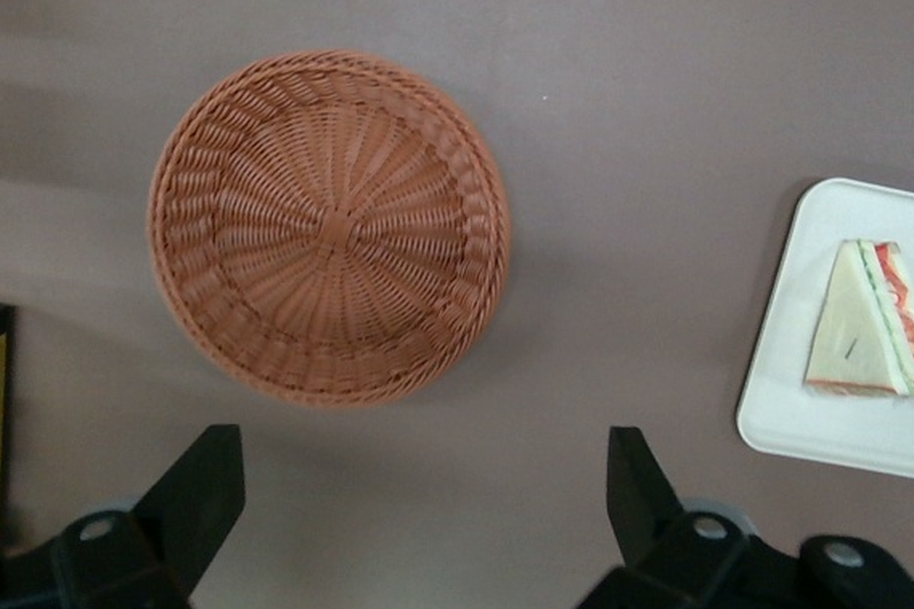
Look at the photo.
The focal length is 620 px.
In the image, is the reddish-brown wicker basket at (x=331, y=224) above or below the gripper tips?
Above
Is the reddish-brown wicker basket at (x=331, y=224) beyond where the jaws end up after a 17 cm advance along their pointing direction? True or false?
True
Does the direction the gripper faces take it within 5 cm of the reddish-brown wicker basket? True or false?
False
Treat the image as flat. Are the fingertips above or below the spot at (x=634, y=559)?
Above
